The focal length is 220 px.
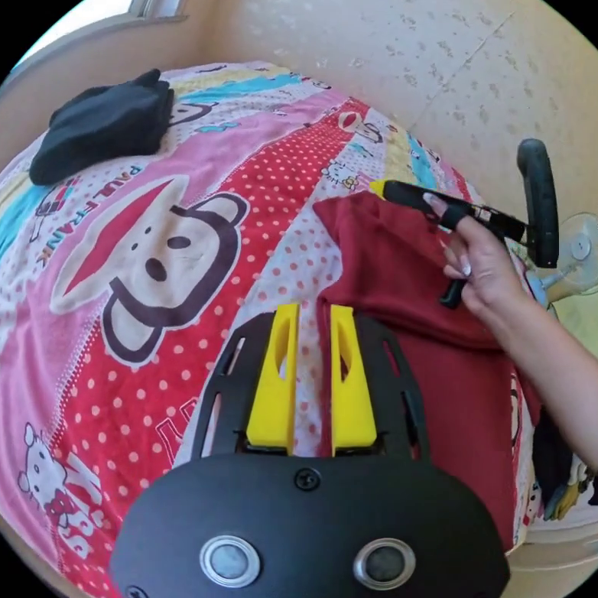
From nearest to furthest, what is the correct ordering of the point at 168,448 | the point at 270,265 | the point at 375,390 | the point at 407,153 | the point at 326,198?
the point at 375,390, the point at 168,448, the point at 270,265, the point at 326,198, the point at 407,153

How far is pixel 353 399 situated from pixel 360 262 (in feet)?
0.680

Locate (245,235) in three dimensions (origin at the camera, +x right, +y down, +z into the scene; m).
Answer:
(-0.061, -0.071, 0.237)

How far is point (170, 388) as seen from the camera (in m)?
0.154

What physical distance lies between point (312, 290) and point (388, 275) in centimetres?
11.0

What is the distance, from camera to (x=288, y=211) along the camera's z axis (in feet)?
0.911

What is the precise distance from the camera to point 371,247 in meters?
0.276

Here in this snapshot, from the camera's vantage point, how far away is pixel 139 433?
0.415 ft

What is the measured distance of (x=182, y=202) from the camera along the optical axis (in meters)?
0.234

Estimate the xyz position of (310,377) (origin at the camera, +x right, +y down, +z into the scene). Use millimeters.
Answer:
(10, 73, 193)

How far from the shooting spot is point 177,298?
188 mm

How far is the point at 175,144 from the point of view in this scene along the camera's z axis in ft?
0.916

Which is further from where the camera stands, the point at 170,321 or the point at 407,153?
the point at 407,153

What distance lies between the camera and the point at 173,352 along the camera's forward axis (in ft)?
0.545

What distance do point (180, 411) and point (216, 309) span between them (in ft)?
0.312

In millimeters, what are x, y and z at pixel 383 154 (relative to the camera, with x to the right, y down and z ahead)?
(253, -458, 556)

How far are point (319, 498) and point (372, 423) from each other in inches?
1.24

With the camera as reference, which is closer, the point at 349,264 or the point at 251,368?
the point at 251,368

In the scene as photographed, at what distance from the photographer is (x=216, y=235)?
0.228 meters

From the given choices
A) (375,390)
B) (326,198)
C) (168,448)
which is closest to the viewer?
(375,390)

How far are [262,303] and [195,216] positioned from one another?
138 mm

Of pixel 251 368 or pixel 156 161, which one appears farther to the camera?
pixel 156 161

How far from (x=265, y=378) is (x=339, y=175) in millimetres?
401
